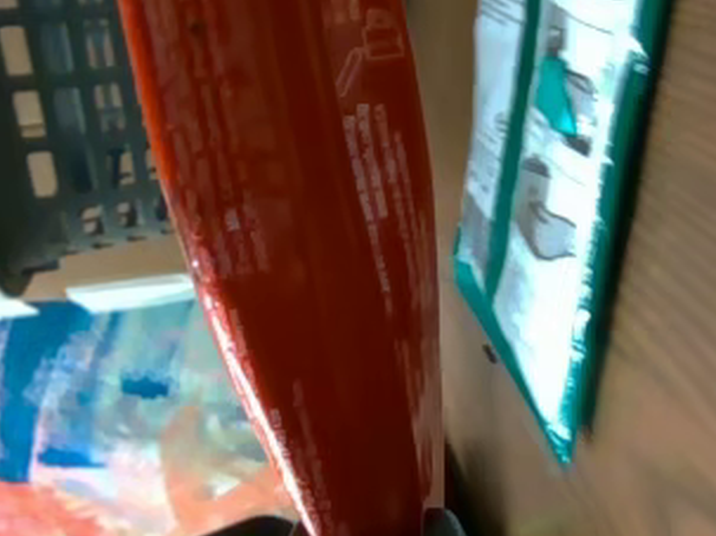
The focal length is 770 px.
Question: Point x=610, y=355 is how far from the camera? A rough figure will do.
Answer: 27 centimeters

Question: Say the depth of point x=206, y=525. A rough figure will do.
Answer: 118 centimeters

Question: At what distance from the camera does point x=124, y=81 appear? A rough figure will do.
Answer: 46 centimeters

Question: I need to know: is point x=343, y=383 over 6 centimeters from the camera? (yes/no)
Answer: Yes

